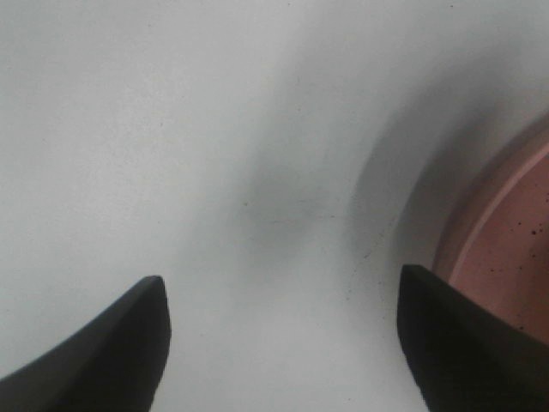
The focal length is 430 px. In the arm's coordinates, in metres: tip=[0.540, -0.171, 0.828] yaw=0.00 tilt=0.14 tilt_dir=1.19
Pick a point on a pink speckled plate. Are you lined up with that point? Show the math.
Pink speckled plate: pixel (492, 253)
Where the gripper would land: (274, 247)
Error right in the picture ≈ 0.090 m
Error up in the picture ≈ 0.000 m
Picture right, in the arm's axes = (cos(yaw), sin(yaw)) = (cos(0.00), sin(0.00)) = (1.000, 0.000)
Picture up, in the arm's axes = (-sin(yaw), cos(yaw)) = (0.000, 1.000)
Move = error right * picture right + error up * picture up = 0.090 * (1.000, 0.000) + 0.000 * (0.000, 1.000) = (0.090, 0.000) m
Goal = tip + move = (0.540, -0.171) + (0.090, 0.000) = (0.630, -0.171) m
Length of the move = sqrt(0.090^2 + 0.000^2) = 0.090 m
Lined up (within 0.02 m)? 0.090 >= 0.02, so no
